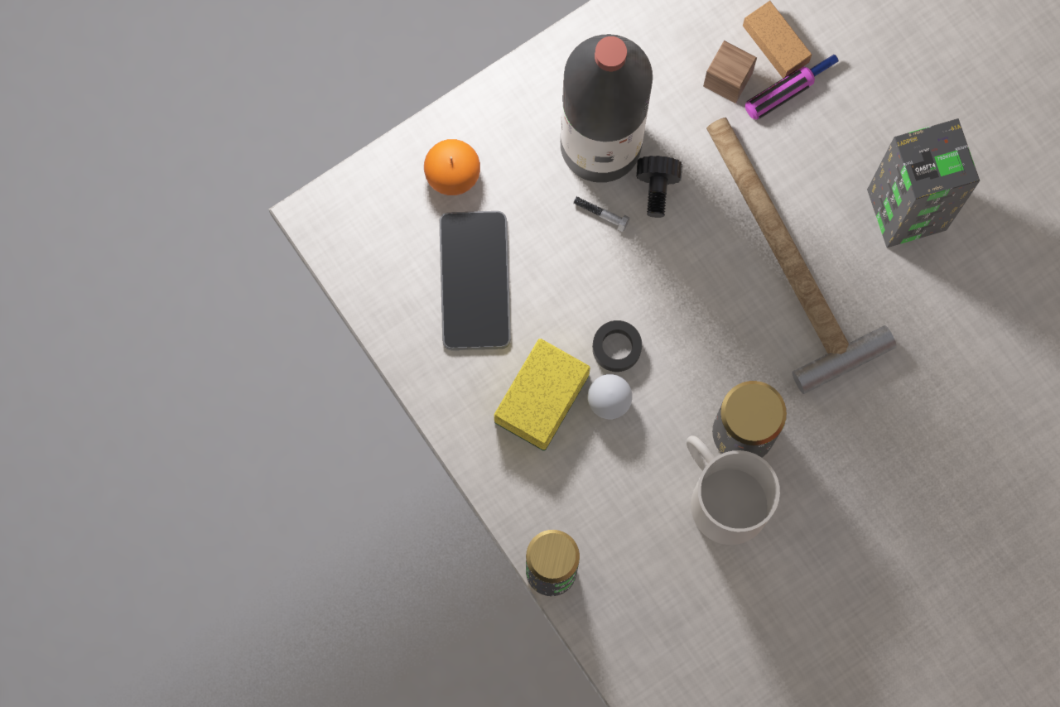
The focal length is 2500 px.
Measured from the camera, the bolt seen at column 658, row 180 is two hundred sixty-five centimetres away.
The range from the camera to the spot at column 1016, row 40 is two hundred seventy-one centimetres.
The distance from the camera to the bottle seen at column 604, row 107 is two hundred forty-four centimetres.
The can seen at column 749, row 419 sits two hundred fifty-one centimetres from the camera.
